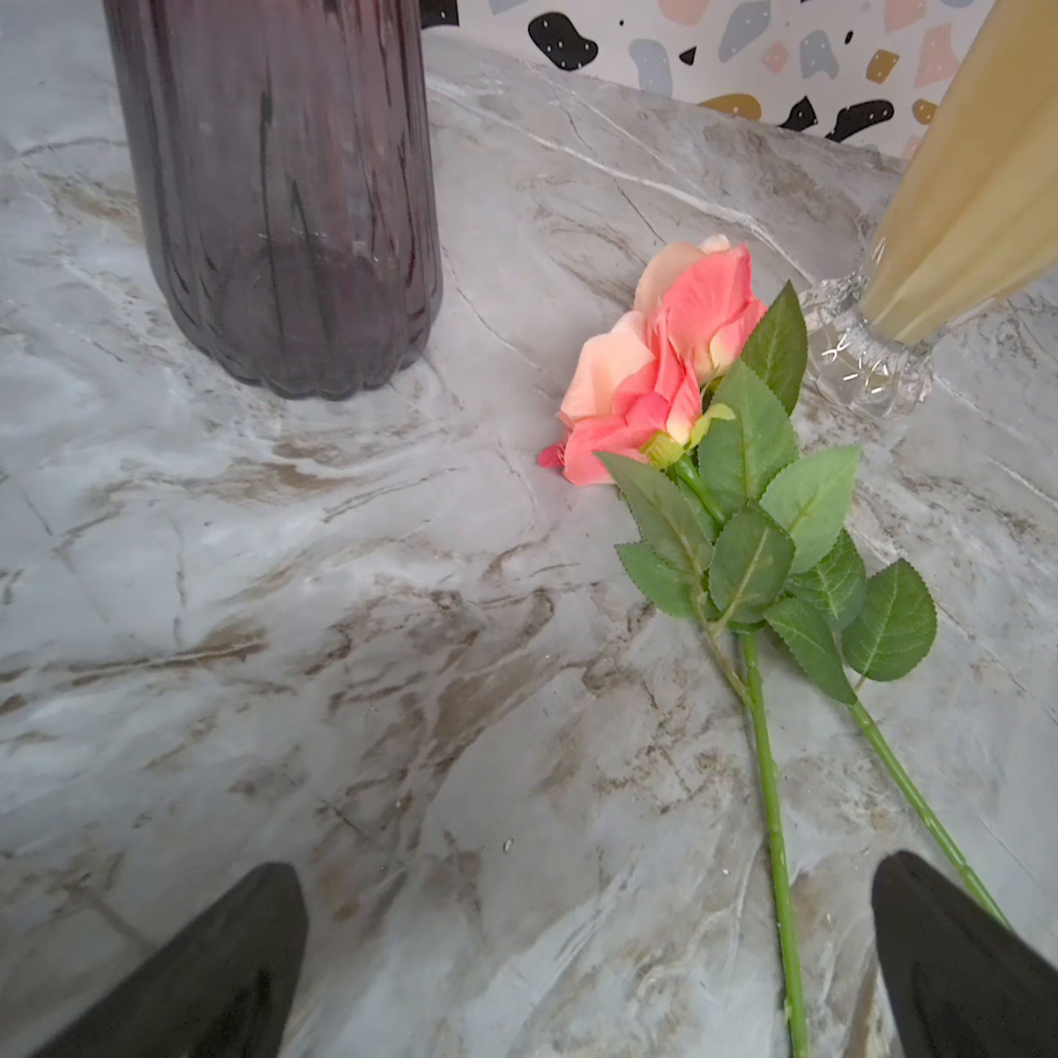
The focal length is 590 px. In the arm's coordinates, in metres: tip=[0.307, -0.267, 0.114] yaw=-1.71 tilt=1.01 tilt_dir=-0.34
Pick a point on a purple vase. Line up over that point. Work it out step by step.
Purple vase: at (270, 93)
Going straight down, the gripper lands at: (486, 896)
Error right in the picture ~ -0.087 m
Error up in the picture ~ 0.176 m
Picture right, in the arm's axes = (cos(yaw), sin(yaw)) = (cos(-1.71), sin(-1.71)) = (-0.139, -0.990)
Picture up, in the arm's axes = (-sin(yaw), cos(yaw)) = (0.990, -0.139)
Move = error right * picture right + error up * picture up = -0.087 * (-0.139, -0.990) + 0.176 * (0.990, -0.139) = (0.186, 0.062) m
New position = tip + move = (0.307, -0.267) + (0.186, 0.062) = (0.493, -0.205) m
Distance to move = sqrt(0.186**2 + 0.062**2) = 0.196 m
Lined up to begin with (within 0.02 m)? 0.196 >= 0.02, so no
